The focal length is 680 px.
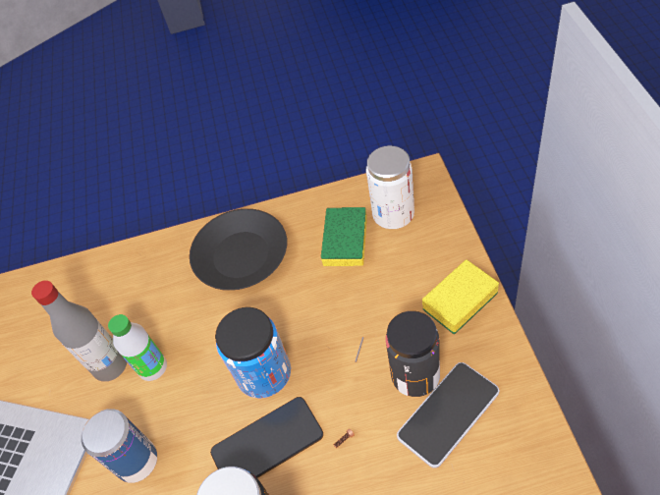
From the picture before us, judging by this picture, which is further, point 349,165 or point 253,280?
point 349,165

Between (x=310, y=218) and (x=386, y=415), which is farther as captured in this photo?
(x=310, y=218)

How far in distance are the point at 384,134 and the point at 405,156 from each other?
4.120 ft

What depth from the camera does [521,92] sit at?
2349 millimetres

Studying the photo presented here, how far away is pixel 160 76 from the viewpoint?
268.3 centimetres

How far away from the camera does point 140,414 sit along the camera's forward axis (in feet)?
3.432

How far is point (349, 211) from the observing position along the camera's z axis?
1.190 meters

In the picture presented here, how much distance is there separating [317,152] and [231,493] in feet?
5.334

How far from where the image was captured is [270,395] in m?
1.026

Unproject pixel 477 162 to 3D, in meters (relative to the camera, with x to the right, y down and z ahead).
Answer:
(0.475, -0.273, 2.193)

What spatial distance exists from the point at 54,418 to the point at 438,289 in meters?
0.630

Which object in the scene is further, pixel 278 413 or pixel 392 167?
pixel 392 167

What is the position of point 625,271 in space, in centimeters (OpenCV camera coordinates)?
(48.8, 4.0, 113.0)

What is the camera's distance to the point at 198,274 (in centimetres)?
116.1

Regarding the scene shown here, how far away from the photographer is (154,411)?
3.434ft

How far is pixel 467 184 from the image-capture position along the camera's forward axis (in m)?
2.146

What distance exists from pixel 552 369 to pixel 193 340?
3.148 feet
